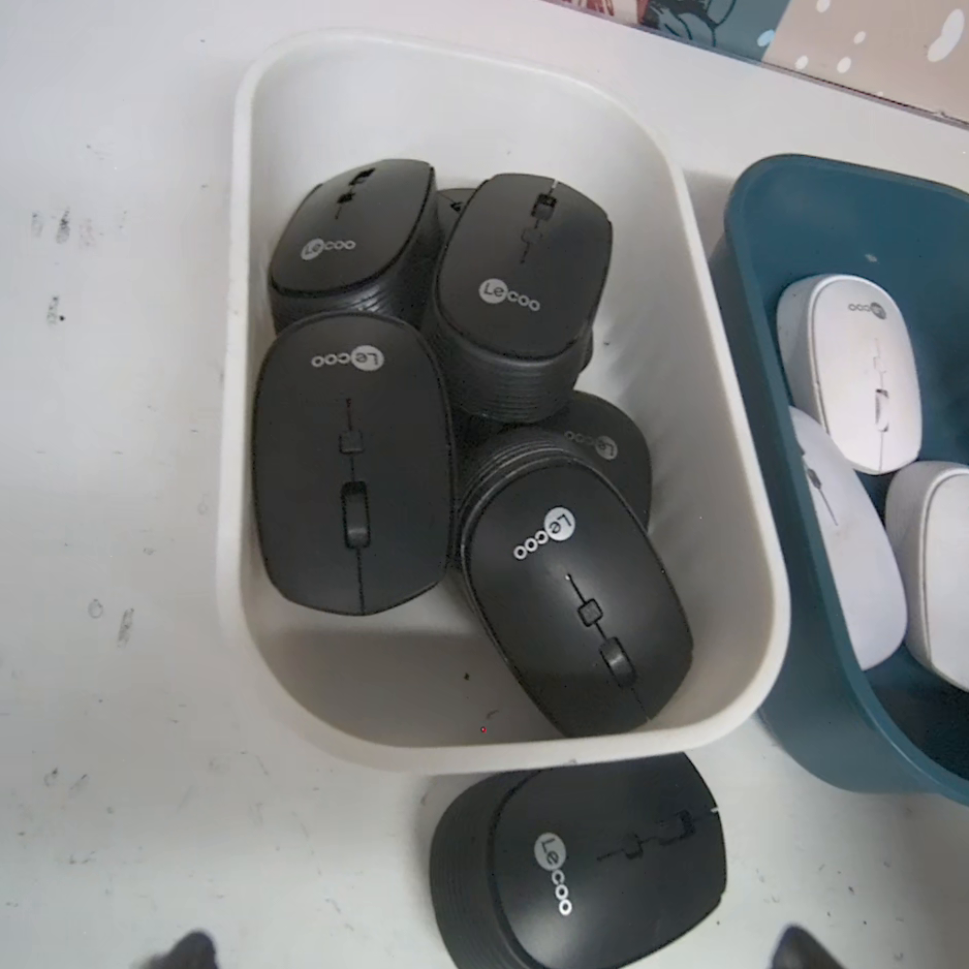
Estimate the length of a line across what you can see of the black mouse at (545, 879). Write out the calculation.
Real span ≈ 9.5 cm
Edges: (432, 898), (724, 849)
Apparent span = √((724 - 432)² + (898 - 849)²) = 296 px
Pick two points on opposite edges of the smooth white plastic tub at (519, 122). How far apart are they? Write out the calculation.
Real span ≈ 16.1 cm
Edges: (222, 397), (742, 413)
Apparent span = √((742 - 222)² + (413 - 397)²) = 520 px
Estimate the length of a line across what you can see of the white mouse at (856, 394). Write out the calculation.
Real span ≈ 8.7 cm
Edges: (828, 276), (876, 473)
Apparent span = √((876 - 828)² + (473 - 276)²) = 203 px
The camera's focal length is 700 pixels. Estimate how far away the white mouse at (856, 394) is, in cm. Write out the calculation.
Depth = focal length × real span / apparent span = 700 × 8.7 / 203 = 30.0 cm
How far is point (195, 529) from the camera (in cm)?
23.9
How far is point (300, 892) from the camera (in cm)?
20.8
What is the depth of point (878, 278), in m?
0.336
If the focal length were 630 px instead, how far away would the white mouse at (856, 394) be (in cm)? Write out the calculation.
Depth = focal length × real span / apparent span = 630 × 8.7 / 203 = 27.0 cm
